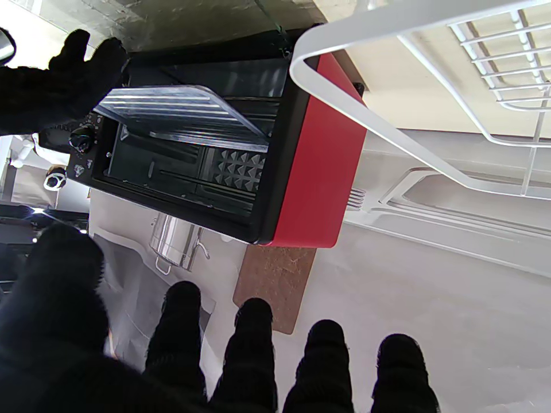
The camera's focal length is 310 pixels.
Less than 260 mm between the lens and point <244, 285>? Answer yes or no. No.
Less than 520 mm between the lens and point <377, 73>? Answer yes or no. Yes.
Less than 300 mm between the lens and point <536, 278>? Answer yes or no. No.
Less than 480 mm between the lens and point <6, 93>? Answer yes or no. Yes.
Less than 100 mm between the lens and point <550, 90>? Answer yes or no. No.
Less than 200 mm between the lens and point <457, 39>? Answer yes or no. No.
